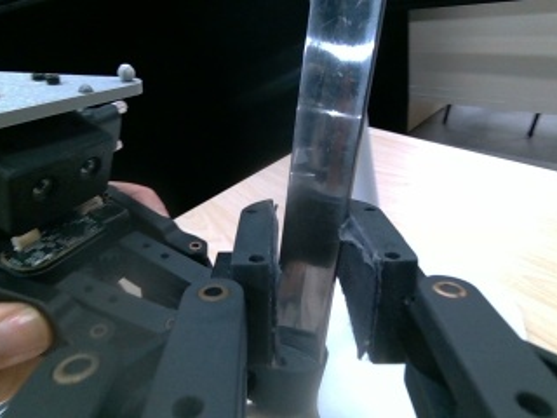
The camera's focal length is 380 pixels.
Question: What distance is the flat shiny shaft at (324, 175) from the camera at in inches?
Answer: 3.6

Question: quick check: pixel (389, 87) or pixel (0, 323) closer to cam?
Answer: pixel (0, 323)

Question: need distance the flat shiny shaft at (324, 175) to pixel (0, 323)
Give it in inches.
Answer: 4.3

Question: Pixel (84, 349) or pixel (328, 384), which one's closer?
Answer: pixel (84, 349)

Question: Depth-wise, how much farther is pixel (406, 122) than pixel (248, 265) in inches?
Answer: 49.3

